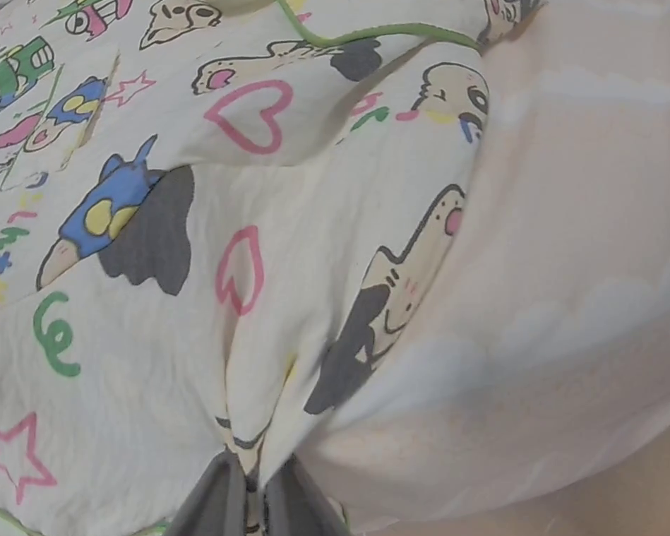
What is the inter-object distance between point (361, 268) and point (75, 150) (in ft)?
0.360

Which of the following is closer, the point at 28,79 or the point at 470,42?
the point at 470,42

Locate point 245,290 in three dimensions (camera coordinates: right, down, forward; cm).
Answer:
(-2.1, 0.5, 8.5)

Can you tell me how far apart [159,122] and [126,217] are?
0.100ft

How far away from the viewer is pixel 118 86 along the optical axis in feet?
0.414

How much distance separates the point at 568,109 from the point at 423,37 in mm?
56

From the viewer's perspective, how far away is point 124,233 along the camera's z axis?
8.2 centimetres

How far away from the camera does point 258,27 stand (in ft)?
0.389

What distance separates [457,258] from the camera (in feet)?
0.314

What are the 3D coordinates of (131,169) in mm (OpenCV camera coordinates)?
(-54, -27, 86)

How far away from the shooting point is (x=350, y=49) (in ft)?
0.329

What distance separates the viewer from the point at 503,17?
12.9 centimetres

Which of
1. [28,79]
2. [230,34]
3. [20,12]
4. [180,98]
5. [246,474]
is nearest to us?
[246,474]

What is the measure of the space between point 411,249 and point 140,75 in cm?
12.9

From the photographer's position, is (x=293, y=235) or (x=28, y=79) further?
(x=28, y=79)

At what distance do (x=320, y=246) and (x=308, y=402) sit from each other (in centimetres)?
3.5

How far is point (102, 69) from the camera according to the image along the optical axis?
0.441 feet

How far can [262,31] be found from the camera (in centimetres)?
11.7

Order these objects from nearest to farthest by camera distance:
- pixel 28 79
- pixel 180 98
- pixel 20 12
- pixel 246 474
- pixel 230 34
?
pixel 246 474 < pixel 180 98 < pixel 230 34 < pixel 28 79 < pixel 20 12

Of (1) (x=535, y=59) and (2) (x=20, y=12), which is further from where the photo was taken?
(2) (x=20, y=12)

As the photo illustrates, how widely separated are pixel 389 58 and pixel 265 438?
11.0 centimetres

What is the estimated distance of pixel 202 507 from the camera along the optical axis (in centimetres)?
6.0

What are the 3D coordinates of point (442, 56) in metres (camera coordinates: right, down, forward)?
(0.037, -0.066, 0.108)
